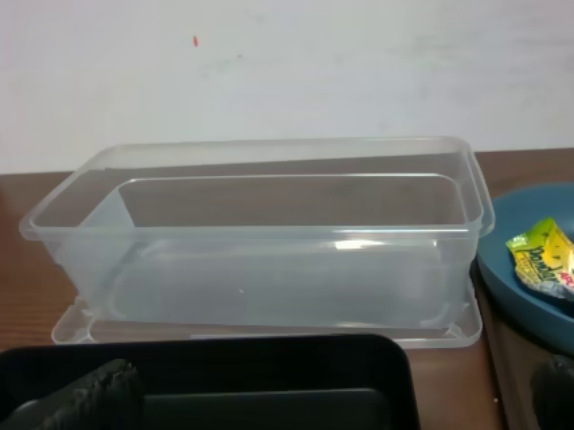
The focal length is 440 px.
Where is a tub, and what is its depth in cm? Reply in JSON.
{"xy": [264, 239], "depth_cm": 27.2}
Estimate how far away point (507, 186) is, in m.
0.516
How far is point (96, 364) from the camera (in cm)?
28.2
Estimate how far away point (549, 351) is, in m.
0.300
